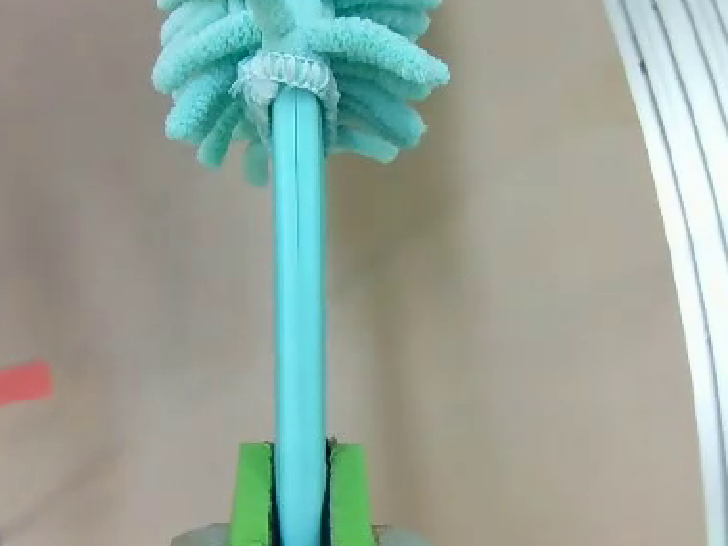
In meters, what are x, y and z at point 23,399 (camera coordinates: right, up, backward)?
(-0.193, -0.072, -0.360)

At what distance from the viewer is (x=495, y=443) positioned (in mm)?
341

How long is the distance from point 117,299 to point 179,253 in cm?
4.3

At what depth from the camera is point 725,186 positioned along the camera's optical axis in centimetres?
50.0

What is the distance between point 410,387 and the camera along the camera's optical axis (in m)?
0.349

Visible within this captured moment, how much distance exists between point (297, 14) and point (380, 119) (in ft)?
0.102

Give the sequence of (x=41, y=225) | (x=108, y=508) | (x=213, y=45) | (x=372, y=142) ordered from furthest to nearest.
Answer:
(x=41, y=225)
(x=108, y=508)
(x=372, y=142)
(x=213, y=45)

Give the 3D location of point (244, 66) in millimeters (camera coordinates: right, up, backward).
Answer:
(-23, 40, -130)

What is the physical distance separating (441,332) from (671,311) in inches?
4.92

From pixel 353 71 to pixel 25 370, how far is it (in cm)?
31.1

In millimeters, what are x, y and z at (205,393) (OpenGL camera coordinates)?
(-82, -63, -354)

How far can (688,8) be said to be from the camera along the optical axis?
20.85 inches

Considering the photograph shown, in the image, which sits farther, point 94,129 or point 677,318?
point 94,129

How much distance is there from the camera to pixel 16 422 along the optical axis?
1.174 feet

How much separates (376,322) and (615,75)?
19.7 cm

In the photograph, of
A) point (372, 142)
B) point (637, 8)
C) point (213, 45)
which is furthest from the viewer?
point (637, 8)

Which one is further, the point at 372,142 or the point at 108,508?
the point at 108,508

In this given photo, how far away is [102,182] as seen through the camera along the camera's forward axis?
0.381 m

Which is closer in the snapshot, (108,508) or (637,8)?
(108,508)

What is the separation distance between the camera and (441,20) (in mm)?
385

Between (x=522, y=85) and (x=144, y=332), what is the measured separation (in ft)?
0.817

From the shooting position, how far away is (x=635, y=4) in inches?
21.05

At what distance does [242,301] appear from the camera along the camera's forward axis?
362mm
